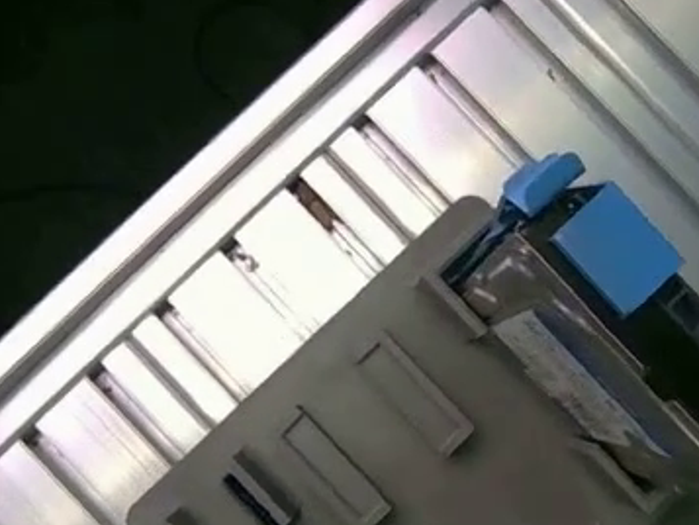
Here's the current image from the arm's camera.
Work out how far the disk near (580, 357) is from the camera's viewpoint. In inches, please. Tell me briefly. Estimated at 8.5 in.
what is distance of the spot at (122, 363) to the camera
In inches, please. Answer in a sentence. It's roughly 13.4 in from the lens.
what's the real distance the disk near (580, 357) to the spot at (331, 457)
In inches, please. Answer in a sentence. It's about 5.3 in.
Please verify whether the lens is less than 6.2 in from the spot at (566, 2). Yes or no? No
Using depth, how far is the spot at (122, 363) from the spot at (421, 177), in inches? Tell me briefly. Somewhere around 6.1 in.
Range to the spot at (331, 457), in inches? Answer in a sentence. It's roughly 12.4 in from the lens.
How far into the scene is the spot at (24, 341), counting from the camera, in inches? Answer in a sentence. I'd estimate 13.5 in.
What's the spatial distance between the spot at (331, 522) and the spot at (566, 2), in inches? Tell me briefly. Around 9.9 in.
